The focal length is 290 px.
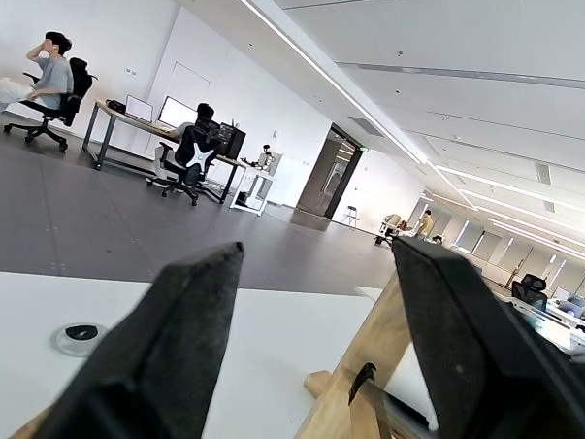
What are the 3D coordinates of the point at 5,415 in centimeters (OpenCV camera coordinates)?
(-22.8, 15.5, 22.5)

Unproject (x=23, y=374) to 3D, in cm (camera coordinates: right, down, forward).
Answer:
(-24.5, 14.1, 26.5)

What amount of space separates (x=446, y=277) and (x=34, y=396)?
34.9 centimetres

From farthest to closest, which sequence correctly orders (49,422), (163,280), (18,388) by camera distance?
1. (18,388)
2. (163,280)
3. (49,422)

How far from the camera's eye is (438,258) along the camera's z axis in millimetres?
68

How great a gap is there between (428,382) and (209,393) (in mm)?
55

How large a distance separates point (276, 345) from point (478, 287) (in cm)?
46.1

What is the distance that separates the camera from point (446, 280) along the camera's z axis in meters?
0.063

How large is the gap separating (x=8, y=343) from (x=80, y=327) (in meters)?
0.064

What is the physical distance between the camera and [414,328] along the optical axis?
77 mm

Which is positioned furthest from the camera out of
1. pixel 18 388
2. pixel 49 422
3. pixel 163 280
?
pixel 18 388

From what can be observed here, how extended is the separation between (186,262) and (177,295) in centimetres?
1.2

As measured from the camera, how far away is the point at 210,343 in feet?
0.241

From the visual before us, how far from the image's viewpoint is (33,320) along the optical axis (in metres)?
0.324

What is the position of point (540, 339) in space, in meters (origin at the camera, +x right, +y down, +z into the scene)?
(0.047, 0.023, 0.053)

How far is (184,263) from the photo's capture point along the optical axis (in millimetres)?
71

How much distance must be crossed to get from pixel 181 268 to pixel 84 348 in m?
0.342

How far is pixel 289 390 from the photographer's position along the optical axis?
38.7cm

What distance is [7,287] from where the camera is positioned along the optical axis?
349mm

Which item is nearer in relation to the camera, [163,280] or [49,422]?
[49,422]

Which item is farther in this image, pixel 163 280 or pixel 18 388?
pixel 18 388

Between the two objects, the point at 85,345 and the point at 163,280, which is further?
the point at 85,345

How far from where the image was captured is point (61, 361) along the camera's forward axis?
0.292 metres
